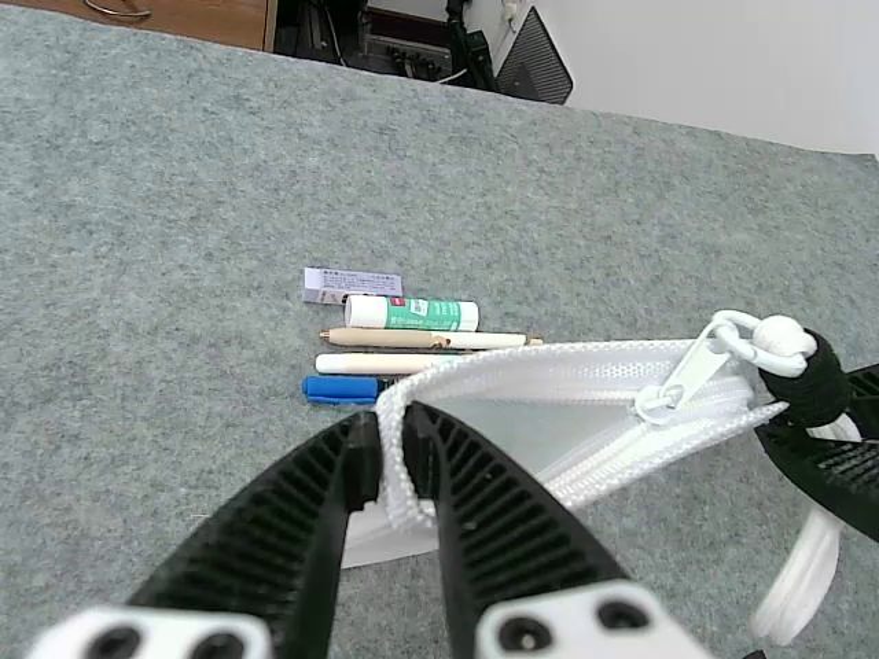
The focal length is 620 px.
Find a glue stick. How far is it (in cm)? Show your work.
Position in the image: (409, 312)
Opposite edges: (343, 310), (478, 315)
Size in the image = √((478 − 343)² + (315 − 310)²) = 135 px
True size ≈ 7.8 cm
Depth = focal length × true size / size in the image = 620 × 7.8 / 135 = 35.8 cm
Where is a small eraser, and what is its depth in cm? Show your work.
Position in the image: (335, 283)
Opposite edges: (304, 286), (401, 286)
Size in the image = 401 − 304 = 97 px
True size ≈ 5.5 cm
Depth = focal length × true size / size in the image = 620 × 5.5 / 97 = 35.2 cm
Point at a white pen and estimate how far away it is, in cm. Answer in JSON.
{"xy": [383, 363], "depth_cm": 32.6}
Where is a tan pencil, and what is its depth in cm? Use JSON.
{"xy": [426, 338], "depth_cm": 34.5}
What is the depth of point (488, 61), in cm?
140.7
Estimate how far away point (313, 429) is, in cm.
30.9
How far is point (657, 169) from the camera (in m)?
0.47
